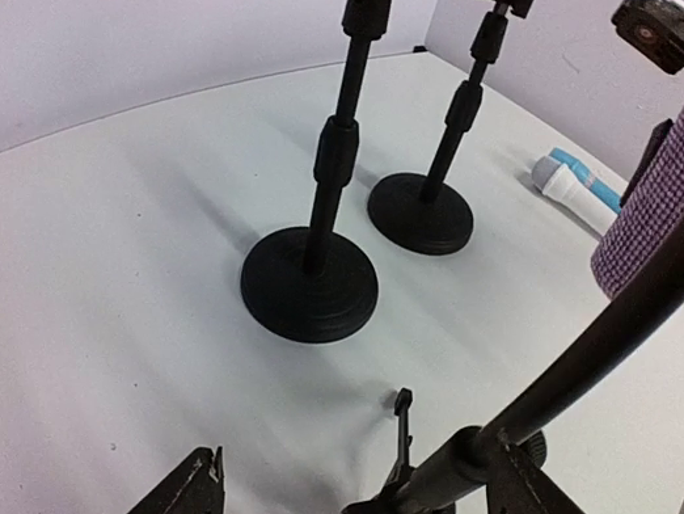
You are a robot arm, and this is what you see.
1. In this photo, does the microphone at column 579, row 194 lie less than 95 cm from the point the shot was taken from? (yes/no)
Yes.
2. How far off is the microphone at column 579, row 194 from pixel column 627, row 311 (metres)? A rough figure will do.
roughly 0.49 m
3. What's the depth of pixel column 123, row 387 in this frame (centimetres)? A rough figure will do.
Somewhere near 27 cm.
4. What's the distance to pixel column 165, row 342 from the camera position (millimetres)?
Roughly 299 mm from the viewpoint.
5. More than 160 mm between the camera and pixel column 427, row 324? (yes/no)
Yes.
